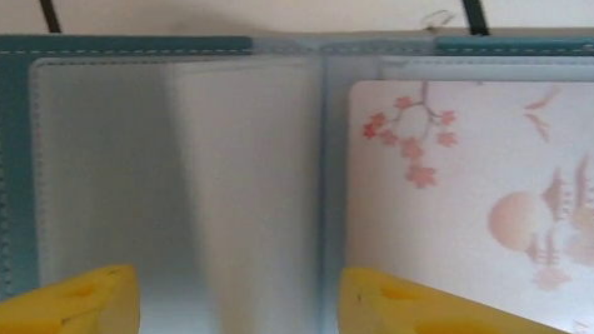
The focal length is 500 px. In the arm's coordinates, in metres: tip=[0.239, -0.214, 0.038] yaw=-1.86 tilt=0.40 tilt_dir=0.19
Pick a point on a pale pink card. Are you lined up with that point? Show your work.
Pale pink card: at (489, 185)
Spot straight below the gripper: (242, 279)
Error right in the image: about 0.050 m
Error up in the image: about 0.018 m
Image right, in the arm's axes = (cos(yaw), sin(yaw)) = (cos(-1.86), sin(-1.86)) = (-0.285, -0.958)
Image up, in the arm's axes = (-sin(yaw), cos(yaw)) = (0.958, -0.285)
Move = error right * image right + error up * image up = 0.050 * (-0.285, -0.958) + 0.018 * (0.958, -0.285) = (0.003, -0.053) m
Goal = tip + move = (0.239, -0.214) + (0.003, -0.053) = (0.242, -0.267) m
Distance to move = sqrt(0.003^2 + (-0.053)^2) = 0.053 m
Lined up (within 0.02 m)? 0.053 >= 0.02, so no
